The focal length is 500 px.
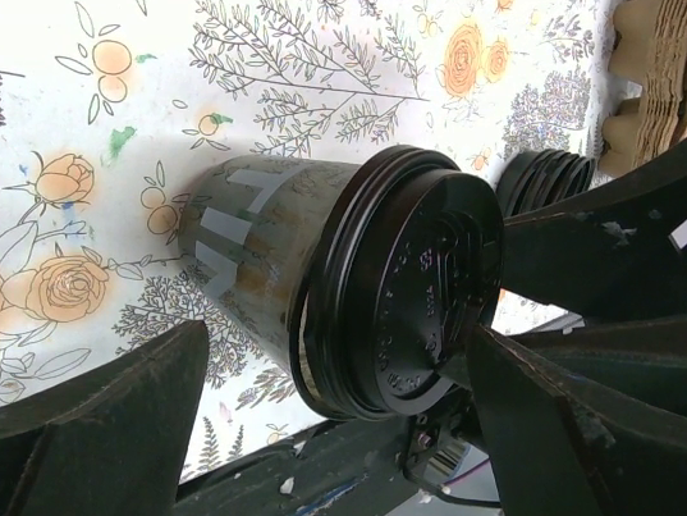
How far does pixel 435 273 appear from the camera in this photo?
14.9 centimetres

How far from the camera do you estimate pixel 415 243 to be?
0.137 metres

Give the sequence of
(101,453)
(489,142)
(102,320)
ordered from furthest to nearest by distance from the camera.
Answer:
(489,142) → (102,320) → (101,453)

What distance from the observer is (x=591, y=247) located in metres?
0.200

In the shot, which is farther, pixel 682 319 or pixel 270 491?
pixel 270 491

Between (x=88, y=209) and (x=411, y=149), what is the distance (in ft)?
0.379

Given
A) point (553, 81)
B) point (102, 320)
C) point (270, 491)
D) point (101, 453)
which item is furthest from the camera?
point (553, 81)

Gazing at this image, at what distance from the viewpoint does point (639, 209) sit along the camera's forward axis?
7.38 inches

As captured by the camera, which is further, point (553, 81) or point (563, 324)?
point (563, 324)

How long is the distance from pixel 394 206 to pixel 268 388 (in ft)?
0.574

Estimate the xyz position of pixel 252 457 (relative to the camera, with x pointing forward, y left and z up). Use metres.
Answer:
(0.290, 0.053, -0.117)

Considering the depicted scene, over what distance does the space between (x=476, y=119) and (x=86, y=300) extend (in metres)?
0.266

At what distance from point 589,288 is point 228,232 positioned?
0.498 ft

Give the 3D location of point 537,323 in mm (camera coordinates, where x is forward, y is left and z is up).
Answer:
(570, -222, -75)

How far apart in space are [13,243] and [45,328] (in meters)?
0.034

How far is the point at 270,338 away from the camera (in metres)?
0.151

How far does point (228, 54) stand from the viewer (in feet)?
0.651

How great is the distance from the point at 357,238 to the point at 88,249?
110 millimetres

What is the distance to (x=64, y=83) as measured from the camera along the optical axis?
0.161 meters

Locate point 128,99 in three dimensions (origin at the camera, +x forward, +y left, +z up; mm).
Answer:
(177, 75, 56)

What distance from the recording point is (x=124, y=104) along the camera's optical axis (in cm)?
17.6

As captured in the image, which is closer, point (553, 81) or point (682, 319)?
point (682, 319)

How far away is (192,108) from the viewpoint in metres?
0.195
